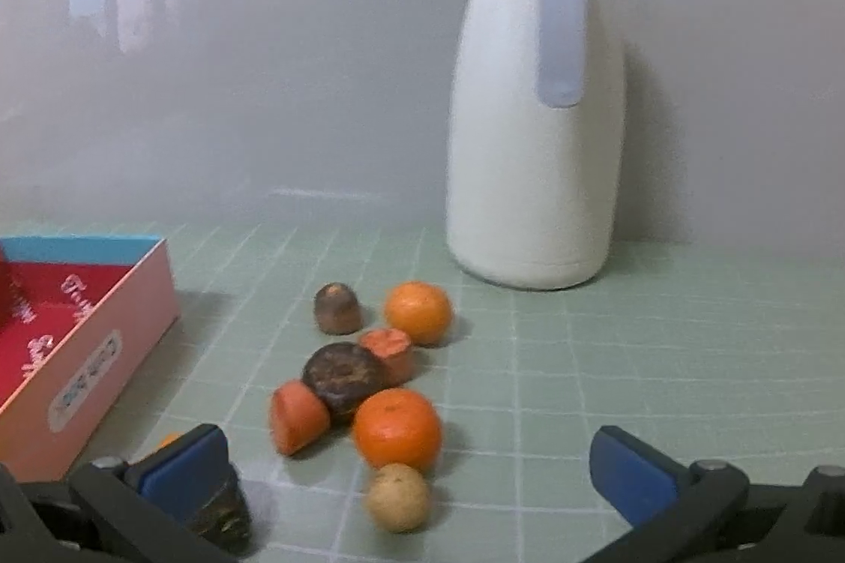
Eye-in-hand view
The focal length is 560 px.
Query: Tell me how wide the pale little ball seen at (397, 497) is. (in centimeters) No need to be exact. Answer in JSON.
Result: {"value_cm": 3}
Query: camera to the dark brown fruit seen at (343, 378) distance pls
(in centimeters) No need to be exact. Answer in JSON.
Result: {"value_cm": 28}
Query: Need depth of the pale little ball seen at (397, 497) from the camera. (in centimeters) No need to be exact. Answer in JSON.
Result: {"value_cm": 21}
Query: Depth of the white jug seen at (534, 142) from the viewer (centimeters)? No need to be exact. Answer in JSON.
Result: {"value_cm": 35}
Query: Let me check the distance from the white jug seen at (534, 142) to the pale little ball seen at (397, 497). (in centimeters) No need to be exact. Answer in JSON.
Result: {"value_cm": 24}
